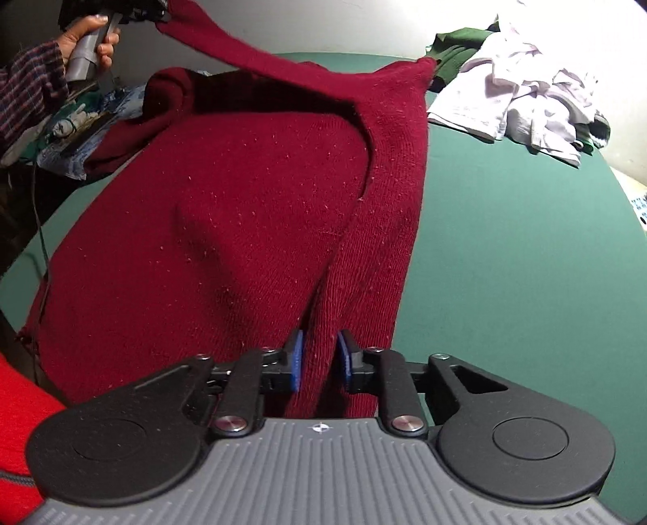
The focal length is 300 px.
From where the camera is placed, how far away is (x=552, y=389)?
142mm

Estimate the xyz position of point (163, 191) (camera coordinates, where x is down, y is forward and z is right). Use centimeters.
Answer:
(-7.2, 27.3, -16.3)

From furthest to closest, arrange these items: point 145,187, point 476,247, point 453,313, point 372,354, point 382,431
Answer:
point 145,187
point 476,247
point 453,313
point 372,354
point 382,431

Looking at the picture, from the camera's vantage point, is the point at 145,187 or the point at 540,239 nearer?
the point at 540,239

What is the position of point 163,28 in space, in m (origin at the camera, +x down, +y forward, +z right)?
(-0.367, 0.313, -0.248)

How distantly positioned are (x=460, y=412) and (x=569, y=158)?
0.41 meters

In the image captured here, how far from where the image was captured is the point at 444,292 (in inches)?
7.74

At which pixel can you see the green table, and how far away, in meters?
(505, 250), 0.214 meters

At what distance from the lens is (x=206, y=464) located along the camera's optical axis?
0.142 ft

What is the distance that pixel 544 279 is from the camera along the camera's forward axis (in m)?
0.19

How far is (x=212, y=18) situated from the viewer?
1.927ft

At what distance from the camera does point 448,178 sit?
273 mm

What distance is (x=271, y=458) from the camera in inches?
1.84

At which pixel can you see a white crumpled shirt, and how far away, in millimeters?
(530, 97), 294 millimeters

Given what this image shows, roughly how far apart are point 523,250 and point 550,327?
0.07 meters

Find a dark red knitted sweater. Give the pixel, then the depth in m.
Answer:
[226, 225], 0.210 m

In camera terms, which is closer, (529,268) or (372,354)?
(372,354)

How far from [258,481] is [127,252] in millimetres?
240

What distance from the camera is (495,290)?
7.60 inches

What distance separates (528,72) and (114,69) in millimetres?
1289
